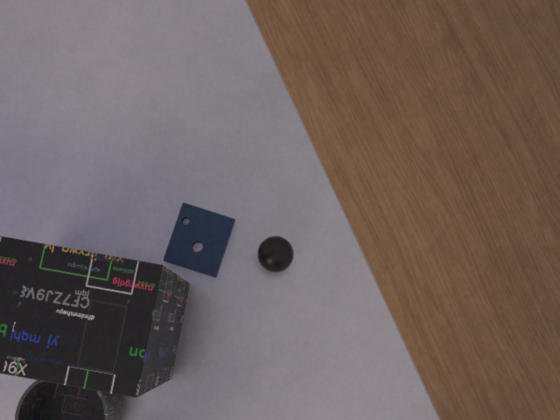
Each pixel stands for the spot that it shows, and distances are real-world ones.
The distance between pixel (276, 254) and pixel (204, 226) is 4 inches.
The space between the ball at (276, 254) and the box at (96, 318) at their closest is 3 inches.
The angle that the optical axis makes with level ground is 81°.
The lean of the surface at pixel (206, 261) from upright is 90°.
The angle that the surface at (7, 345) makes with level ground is 0°.
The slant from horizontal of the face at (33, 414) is 89°.
